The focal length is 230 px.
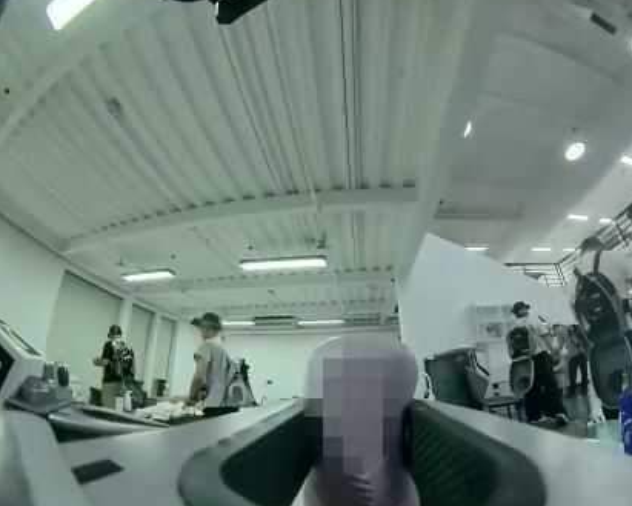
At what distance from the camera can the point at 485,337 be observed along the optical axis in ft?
9.474

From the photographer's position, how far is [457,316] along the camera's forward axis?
3.115m

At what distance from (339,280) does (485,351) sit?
2639 millimetres

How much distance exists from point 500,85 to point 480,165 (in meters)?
1.949

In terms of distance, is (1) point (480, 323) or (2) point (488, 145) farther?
(2) point (488, 145)

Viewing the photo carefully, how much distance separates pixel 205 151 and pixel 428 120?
1.766m

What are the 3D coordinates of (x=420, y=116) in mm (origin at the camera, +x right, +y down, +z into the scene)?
(716, -1034, 1490)

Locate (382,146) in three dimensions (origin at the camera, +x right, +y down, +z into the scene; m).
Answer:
(0.505, -0.876, 1.777)

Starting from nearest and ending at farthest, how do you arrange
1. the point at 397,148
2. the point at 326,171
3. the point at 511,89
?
the point at 397,148 < the point at 326,171 < the point at 511,89

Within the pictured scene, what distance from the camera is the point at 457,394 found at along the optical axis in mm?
1891

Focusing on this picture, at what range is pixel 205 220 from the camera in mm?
2411

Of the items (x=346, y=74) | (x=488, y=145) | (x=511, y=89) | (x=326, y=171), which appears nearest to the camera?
(x=346, y=74)

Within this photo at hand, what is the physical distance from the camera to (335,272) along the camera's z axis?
373.1 cm

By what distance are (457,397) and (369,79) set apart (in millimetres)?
2980

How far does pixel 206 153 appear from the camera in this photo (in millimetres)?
1908

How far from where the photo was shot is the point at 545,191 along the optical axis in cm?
449.3

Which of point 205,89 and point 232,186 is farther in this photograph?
point 232,186

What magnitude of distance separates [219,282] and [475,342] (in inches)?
172.70

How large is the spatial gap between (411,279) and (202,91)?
3.214 metres

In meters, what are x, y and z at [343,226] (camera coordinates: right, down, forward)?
(0.319, -0.311, 2.733)

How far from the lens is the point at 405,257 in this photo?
283.7cm

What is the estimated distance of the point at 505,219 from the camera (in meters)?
5.818

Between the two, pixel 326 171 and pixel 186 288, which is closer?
pixel 326 171
